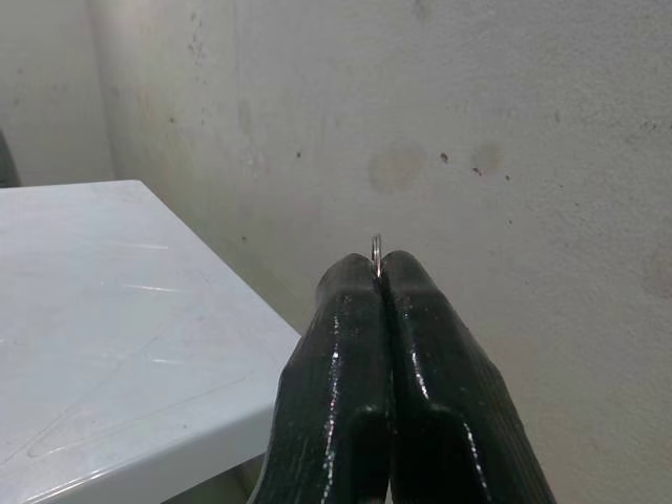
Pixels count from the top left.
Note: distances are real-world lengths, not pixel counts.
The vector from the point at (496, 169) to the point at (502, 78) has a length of 2.6 inches.
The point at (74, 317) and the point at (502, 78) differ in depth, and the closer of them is the point at (502, 78).
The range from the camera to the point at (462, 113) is 13.6 inches.
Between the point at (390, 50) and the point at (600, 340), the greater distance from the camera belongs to the point at (390, 50).
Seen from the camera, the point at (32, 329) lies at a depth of 14.6 inches.
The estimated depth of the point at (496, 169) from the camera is 12.8 inches.
